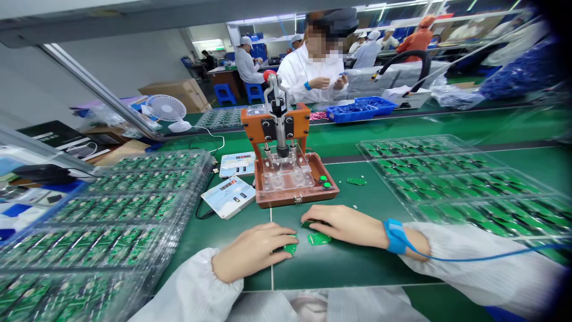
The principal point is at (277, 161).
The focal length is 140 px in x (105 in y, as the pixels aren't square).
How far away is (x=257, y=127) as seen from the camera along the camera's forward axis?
0.835 feet

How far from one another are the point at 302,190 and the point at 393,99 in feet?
2.83

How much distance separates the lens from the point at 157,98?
2.083ft

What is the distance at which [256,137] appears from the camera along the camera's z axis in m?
0.28

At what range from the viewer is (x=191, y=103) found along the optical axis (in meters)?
1.78

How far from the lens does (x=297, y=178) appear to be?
0.34 metres

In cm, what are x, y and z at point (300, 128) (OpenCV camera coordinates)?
(4.4, -8.4, 27.2)

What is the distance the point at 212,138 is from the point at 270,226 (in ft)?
2.05

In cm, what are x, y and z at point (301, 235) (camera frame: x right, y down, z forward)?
(5.2, 22.0, 31.1)

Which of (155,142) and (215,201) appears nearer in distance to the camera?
(215,201)

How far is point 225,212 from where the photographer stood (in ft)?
1.12

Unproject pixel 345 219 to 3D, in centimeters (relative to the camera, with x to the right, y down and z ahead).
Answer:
(11.5, 13.5, 24.1)

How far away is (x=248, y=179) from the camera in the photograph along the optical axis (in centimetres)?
43.0

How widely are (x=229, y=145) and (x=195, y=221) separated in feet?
1.35

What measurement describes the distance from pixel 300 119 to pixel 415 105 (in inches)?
35.59

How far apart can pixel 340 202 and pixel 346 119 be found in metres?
0.54

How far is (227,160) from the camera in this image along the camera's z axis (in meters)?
0.49

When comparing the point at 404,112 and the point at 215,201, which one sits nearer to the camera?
the point at 215,201

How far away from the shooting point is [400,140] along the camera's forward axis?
0.52 meters

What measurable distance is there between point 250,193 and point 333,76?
1.02 metres
